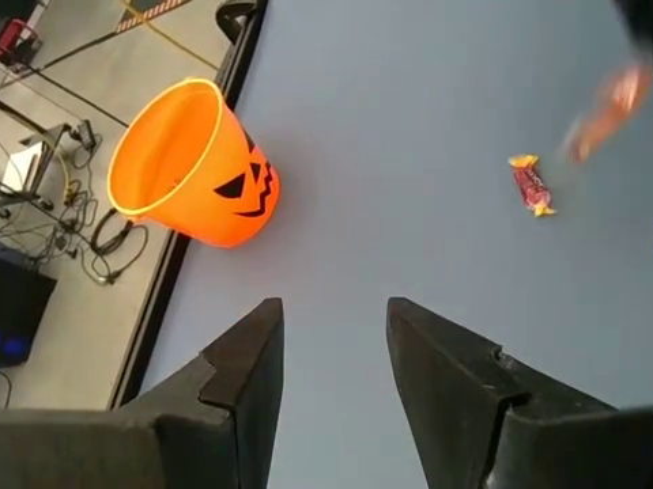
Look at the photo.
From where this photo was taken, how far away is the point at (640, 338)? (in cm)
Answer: 26.6 cm.
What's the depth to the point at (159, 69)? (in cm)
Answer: 266.4 cm.
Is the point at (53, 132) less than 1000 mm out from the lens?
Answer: Nope.
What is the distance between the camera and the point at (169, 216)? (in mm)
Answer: 382 mm.
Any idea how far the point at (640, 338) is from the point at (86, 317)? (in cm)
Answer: 217.3 cm.
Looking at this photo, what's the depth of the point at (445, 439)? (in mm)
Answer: 76 mm.
